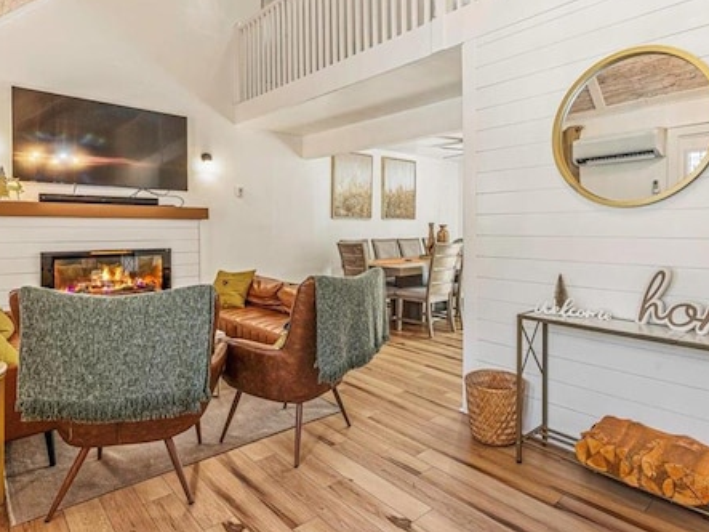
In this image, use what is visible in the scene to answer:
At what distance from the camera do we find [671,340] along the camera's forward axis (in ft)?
6.09

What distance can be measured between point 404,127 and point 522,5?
7.09ft

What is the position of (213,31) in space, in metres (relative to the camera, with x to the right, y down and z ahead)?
(-1.60, -2.69, 5.24)

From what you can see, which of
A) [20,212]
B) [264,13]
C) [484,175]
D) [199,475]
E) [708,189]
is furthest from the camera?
[264,13]

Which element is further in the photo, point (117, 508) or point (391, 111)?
point (391, 111)

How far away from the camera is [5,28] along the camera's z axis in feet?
13.1

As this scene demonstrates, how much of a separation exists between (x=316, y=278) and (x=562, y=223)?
1348 millimetres

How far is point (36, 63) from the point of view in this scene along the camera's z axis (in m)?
4.17

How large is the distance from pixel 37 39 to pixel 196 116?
59.4 inches

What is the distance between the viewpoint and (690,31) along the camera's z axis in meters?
1.96

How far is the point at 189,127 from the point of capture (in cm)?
511

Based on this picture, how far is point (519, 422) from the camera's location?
2.40 meters

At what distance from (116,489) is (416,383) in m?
2.08

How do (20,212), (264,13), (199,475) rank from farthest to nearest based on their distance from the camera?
(264,13) > (20,212) > (199,475)

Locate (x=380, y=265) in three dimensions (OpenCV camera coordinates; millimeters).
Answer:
(319, -20, 5589)

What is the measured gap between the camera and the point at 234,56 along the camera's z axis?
540cm

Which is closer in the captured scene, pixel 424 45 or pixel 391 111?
pixel 424 45

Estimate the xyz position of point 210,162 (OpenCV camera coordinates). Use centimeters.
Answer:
(-162, -117, 524)

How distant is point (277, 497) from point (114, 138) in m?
3.91

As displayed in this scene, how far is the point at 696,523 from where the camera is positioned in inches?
74.9

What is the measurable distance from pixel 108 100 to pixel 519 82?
3947mm

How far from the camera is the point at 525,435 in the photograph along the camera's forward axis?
2.56m

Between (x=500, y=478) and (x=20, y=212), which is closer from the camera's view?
(x=500, y=478)
